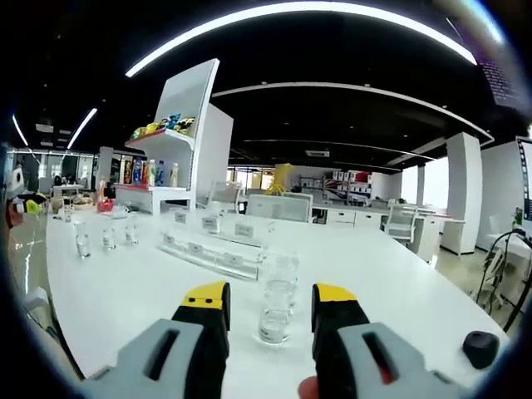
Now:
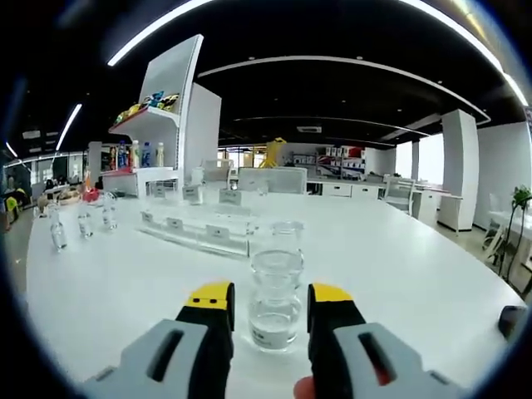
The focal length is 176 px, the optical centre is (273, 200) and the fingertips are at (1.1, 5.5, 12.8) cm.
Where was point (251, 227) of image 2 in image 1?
[261, 257]
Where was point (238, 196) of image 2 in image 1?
[251, 231]
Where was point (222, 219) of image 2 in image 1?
[237, 247]
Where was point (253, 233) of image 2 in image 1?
[262, 261]
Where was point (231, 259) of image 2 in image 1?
[243, 281]
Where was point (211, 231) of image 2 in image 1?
[228, 258]
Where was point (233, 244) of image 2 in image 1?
[245, 269]
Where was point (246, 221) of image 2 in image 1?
[257, 252]
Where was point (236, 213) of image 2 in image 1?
[248, 243]
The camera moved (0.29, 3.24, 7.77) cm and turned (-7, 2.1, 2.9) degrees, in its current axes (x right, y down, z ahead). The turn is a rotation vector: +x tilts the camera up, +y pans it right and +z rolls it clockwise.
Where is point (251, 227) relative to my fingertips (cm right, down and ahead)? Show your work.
In image 1: (261, 257)
Lens distortion: small
With the camera's turn undone = (261, 257) rotated by (7, -2.1, -2.9) degrees = (257, 235)
Parallax in y = 235 − 227 = 8 px, too small to triangulate
Depth by eye ≈ 31.9 cm
Right of the camera = (x − centre x) × depth / focal length = (251 − 273) × 31.9 / 176 = -4.0 cm
Down from the camera = (y − centre y) × depth / focal length = (227 − 200) × 31.9 / 176 = 4.9 cm
Offset = (right, down, depth) − fingertips = (-4.0, 4.9, 31.9) − (1.1, 5.5, 12.8) = (-5.1, -0.6, 19.1) cm
If I closed now, would that point be between the fingertips? no
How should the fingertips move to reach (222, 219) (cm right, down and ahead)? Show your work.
In image 1: (237, 247)
Lens distortion: small
With the camera's turn undone = (237, 247) rotated by (7, -2.1, -2.9) degrees = (233, 227)
Parallax in x = 233 − 222 = 11 px
Pixels from centre = 233 − 273 = -40 px
Depth = (focal length × move right − pixels from centre × move ahead) / parallax = (176 × 0.29 − (-40) × 7.77) / 11 = (51.04 − (-310.8)) / 11 = 361.84 / 11 = 32.9 cm
Right of the camera ≈ -9.8 cm
Down from the camera ≈ 3.6 cm
Offset = (right, down, depth) − fingertips = (-9.8, 3.6, 32.9) − (1.1, 5.5, 12.8) = (-10.9, -1.9, 20.1) cm
If I closed now, would that point be between the fingertips? no
